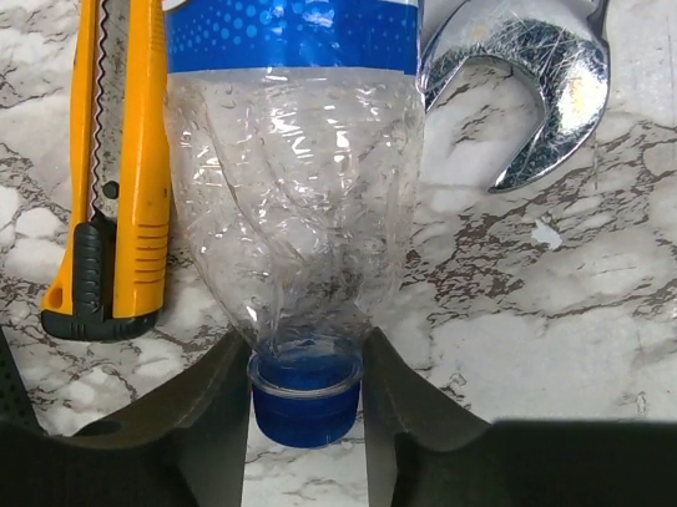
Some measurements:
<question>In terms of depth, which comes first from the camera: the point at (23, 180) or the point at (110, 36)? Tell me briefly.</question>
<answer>The point at (110, 36) is the nearer one.</answer>
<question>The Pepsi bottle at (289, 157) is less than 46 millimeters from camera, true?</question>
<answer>no</answer>
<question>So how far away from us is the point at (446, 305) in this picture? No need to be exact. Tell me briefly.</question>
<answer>Estimated at 146 millimeters.</answer>
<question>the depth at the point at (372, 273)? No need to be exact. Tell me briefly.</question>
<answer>Roughly 110 millimeters.</answer>
